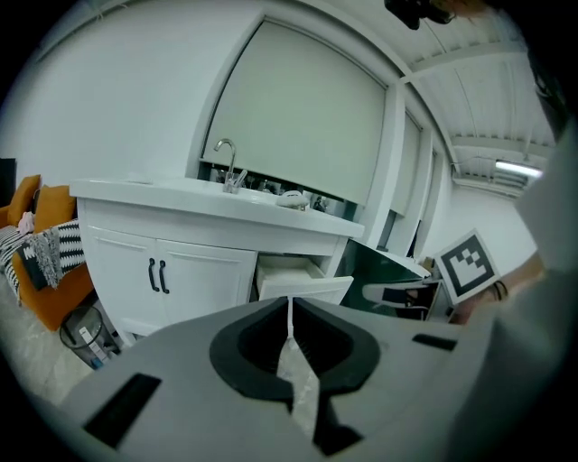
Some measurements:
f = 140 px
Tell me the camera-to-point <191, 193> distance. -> 26.4 centimetres.
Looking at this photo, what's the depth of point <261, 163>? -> 91.0 centimetres.
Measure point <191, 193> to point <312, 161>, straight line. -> 98.5 centimetres.
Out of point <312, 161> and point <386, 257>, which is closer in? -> Point <386, 257>.
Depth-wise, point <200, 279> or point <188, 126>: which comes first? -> Point <200, 279>.
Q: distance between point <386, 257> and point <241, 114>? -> 126.8 centimetres.
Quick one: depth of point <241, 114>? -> 74.9 centimetres.
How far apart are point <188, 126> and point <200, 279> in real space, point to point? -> 80.1 centimetres.
